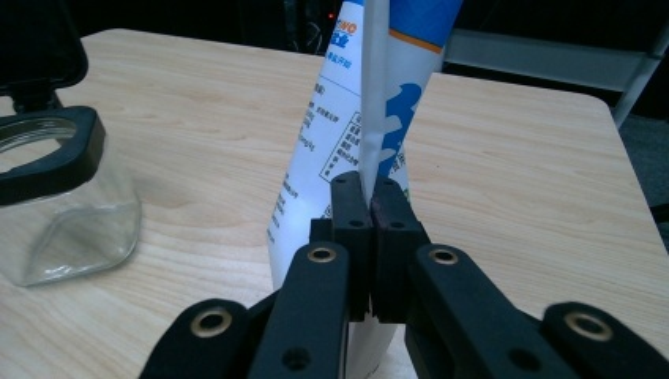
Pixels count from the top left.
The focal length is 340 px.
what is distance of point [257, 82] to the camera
438 mm

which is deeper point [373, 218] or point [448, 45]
Point [448, 45]

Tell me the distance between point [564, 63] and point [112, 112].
1535 mm

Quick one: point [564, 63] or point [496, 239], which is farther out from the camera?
Point [564, 63]

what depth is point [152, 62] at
502 mm

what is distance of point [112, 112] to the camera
384 mm

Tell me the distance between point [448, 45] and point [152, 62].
1345 mm

